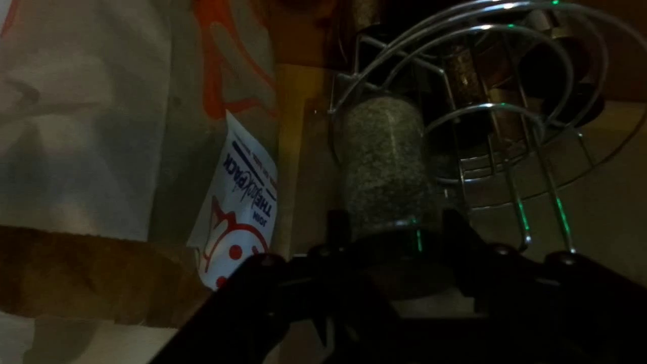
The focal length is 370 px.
the paper bag compared to the jar, nearer - the paper bag
the jar - width - 38 mm
